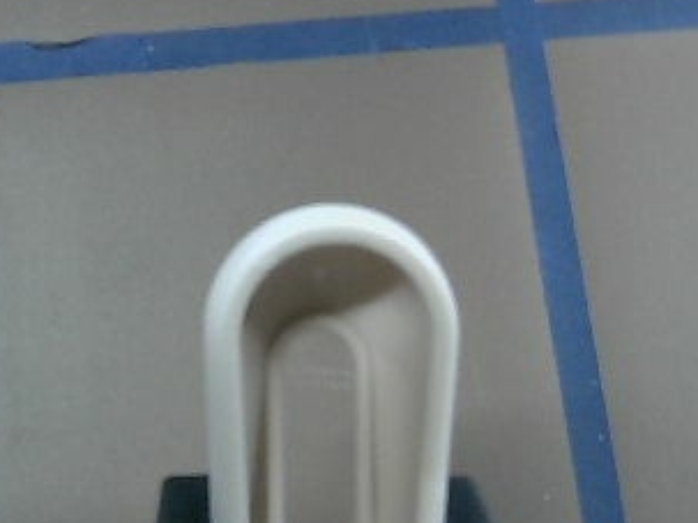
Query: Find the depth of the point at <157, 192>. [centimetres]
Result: 24.0 cm
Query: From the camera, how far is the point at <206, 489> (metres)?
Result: 0.145 m
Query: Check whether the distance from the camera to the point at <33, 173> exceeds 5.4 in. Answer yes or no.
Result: Yes
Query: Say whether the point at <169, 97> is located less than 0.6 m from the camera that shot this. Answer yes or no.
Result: Yes
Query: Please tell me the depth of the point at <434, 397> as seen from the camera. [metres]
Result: 0.147 m
